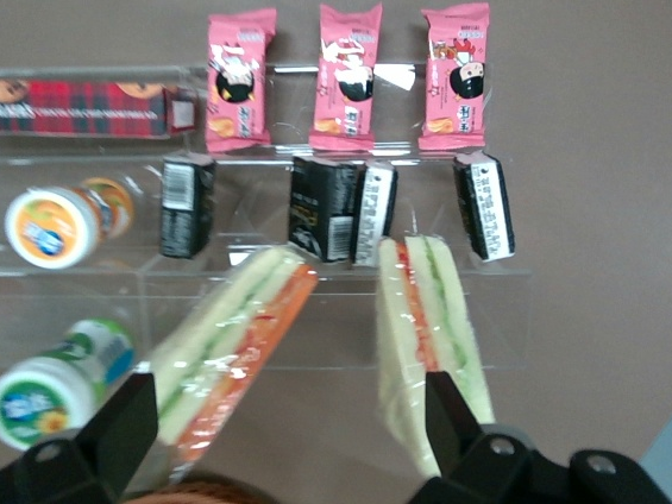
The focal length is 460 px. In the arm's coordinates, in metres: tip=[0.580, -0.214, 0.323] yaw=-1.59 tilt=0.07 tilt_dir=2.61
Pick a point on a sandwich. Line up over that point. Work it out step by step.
Sandwich: at (428, 344)
Where the gripper would land: (320, 244)
Offset right in the image: about 0.069 m
Offset up in the image: about -0.047 m
Image right, in the arm's axes = (cos(yaw), sin(yaw)) = (cos(-1.59), sin(-1.59)) = (-0.019, -1.000)
Image up, in the arm's axes = (-sin(yaw), cos(yaw)) = (1.000, -0.019)
Move = offset right * image right + offset up * image up = 0.069 * (-0.019, -1.000) + (-0.047) * (1.000, -0.019) = (-0.048, -0.068) m
New position = tip + move = (0.580, -0.214) + (-0.048, -0.068) = (0.532, -0.282) m
Length of the move = sqrt((-0.048)^2 + (-0.068)^2) = 0.083 m
Lined up to begin with (within 0.02 m)? 0.083 >= 0.02, so no
